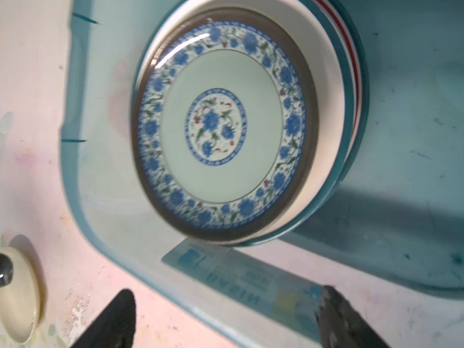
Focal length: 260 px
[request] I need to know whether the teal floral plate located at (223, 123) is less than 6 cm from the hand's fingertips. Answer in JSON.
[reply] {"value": false}
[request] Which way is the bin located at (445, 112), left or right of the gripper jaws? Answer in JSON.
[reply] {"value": "right"}
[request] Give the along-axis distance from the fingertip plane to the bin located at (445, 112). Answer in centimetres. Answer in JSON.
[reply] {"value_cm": 9.8}
